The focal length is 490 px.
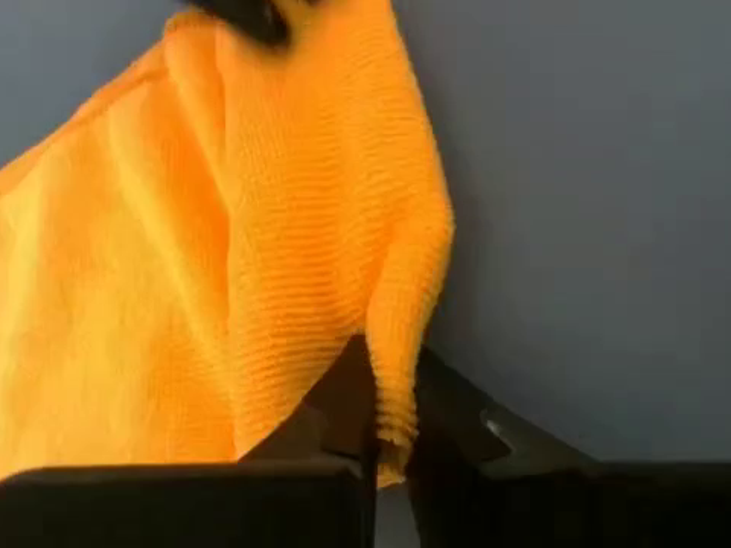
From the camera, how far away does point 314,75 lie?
0.13 metres

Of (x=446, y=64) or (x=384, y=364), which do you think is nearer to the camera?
(x=384, y=364)

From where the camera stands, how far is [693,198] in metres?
0.10

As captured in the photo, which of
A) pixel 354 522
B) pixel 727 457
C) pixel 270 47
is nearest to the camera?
pixel 354 522

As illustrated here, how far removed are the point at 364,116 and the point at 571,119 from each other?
0.156 feet

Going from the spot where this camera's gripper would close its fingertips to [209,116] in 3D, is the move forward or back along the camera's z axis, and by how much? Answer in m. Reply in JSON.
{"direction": "forward", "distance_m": 0.028}

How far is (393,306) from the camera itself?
4.03 inches

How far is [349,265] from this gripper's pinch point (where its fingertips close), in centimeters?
2.4

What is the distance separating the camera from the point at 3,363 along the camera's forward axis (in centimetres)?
15.8

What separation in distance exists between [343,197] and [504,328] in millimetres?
48

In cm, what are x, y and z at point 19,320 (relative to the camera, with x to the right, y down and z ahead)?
(-11.7, 1.6, 15.8)

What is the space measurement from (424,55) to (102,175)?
109mm

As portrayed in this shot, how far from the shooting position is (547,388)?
10.4 cm

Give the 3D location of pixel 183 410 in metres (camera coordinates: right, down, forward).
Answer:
(-0.049, 0.037, 0.129)

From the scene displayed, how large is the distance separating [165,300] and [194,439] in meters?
0.04

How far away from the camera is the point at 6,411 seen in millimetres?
153

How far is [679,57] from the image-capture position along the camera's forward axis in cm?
10.8

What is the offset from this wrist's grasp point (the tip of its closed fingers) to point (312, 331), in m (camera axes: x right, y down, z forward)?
(-0.016, -0.007, 0.001)

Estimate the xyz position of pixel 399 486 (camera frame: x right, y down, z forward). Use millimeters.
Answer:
(7, 47, 109)

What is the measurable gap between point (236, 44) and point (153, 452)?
0.11 metres

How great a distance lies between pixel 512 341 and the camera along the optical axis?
0.11m

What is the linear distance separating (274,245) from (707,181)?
91 millimetres

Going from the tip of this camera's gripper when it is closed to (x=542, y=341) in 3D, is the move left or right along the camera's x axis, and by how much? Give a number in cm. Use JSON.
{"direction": "right", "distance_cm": 3.3}

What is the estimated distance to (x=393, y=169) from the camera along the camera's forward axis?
0.12m

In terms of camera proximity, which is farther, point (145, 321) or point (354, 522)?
point (145, 321)

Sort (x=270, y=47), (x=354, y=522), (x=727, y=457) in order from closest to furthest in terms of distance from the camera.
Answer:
(x=354, y=522) < (x=727, y=457) < (x=270, y=47)
